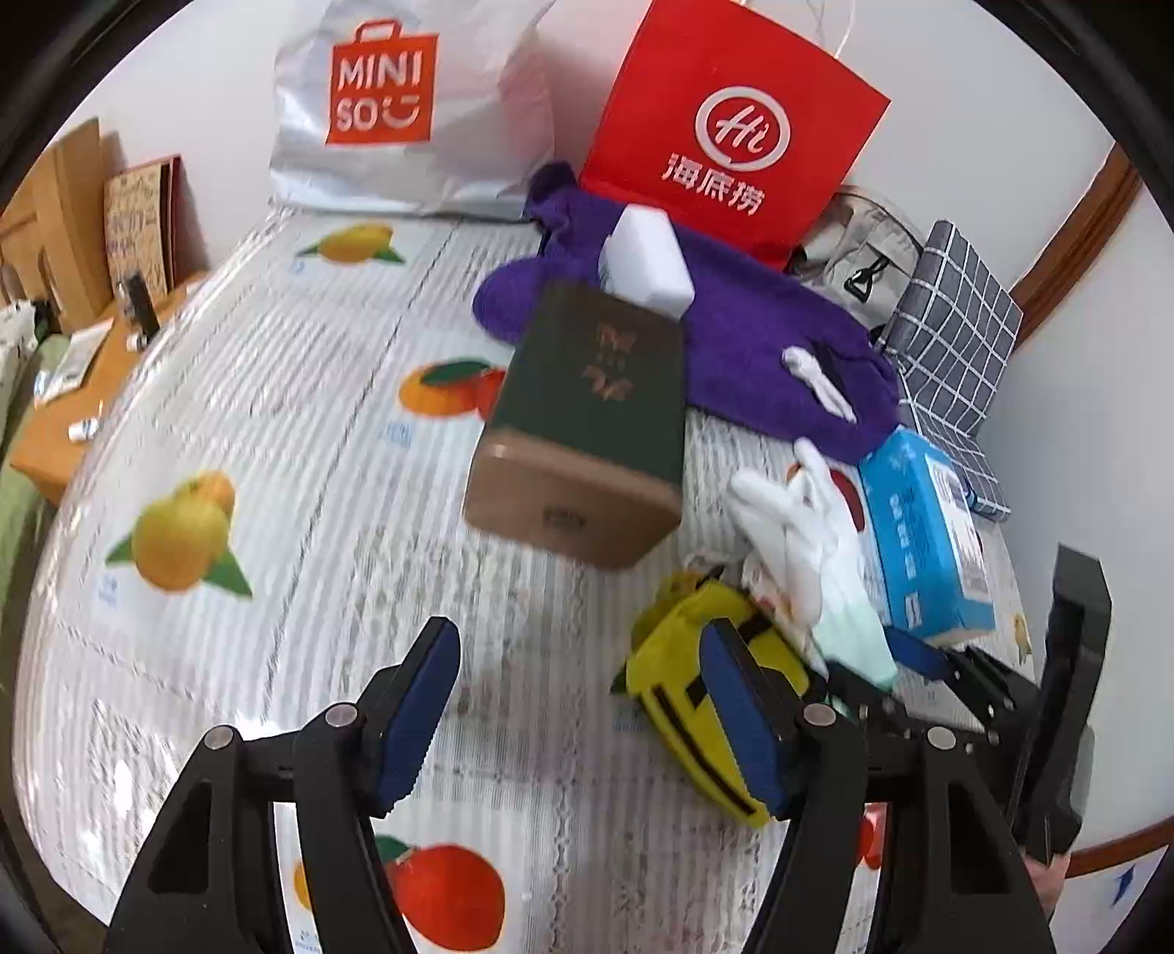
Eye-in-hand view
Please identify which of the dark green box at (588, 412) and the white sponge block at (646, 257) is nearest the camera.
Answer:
The dark green box
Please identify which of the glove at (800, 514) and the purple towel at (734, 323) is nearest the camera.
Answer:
The glove
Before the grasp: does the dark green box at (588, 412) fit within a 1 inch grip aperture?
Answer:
No
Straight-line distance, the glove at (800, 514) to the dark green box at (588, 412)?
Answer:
5.4 inches
